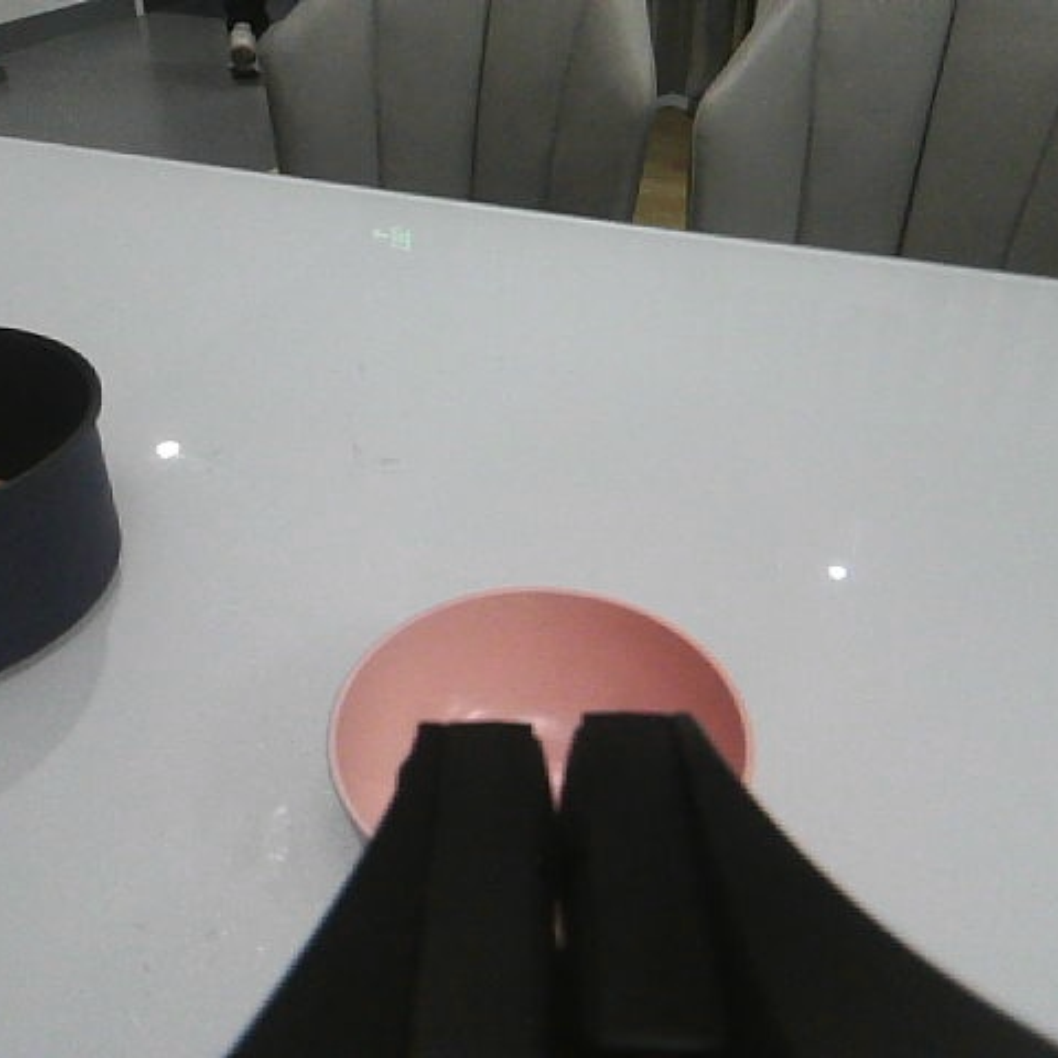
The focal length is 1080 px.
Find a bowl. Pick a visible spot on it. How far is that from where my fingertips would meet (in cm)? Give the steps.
Where the fingertips would meet: at (559, 801), depth ~ 11.7 cm
Bowl: at (530, 655), depth ~ 40.4 cm
Ahead = object depth - fingertip depth = 40.4 - 11.7 = 28.7 cm
Right of the fingertips ~ -0.3 cm
Down from the fingertips ~ 2.5 cm
Distance = sqrt(ahead**2 + right**2 + down**2) = sqrt(28.7**2 + (-0.3)**2 + 2.5**2) = 28.8 cm
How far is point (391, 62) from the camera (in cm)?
132.3
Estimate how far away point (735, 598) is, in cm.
49.4
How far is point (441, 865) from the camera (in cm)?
8.6
